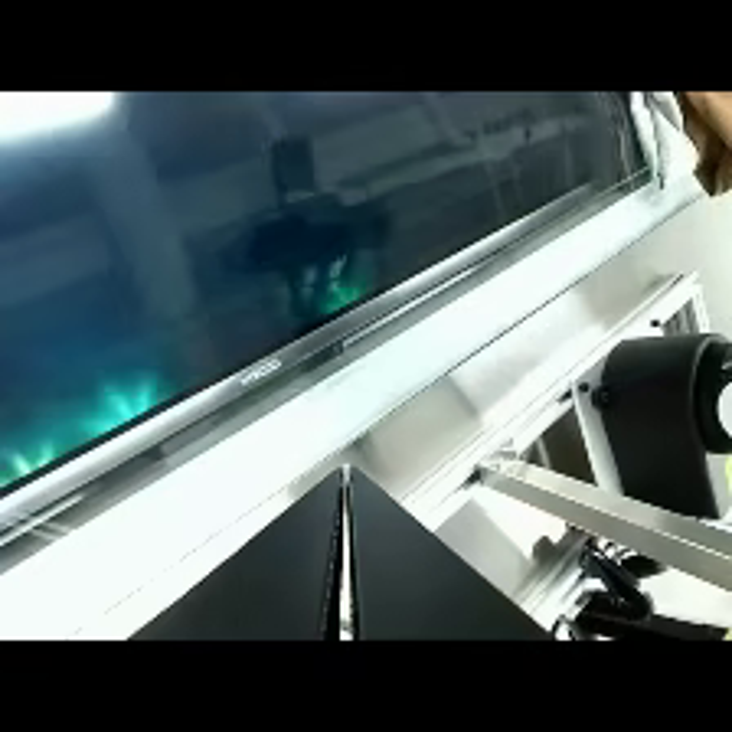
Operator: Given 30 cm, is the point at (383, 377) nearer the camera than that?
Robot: no
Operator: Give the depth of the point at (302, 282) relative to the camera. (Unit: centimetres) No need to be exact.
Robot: The camera is 46 cm from the point at (302, 282).
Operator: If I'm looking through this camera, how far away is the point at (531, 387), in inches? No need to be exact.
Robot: 23 in, roughly.
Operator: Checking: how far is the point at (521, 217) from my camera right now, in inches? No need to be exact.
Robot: It's roughly 24 in from the lens.
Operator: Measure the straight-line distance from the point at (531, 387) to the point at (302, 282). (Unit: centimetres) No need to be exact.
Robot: Approximately 21 cm.
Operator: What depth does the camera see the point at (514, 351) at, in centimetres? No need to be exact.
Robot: Somewhere near 57 cm.
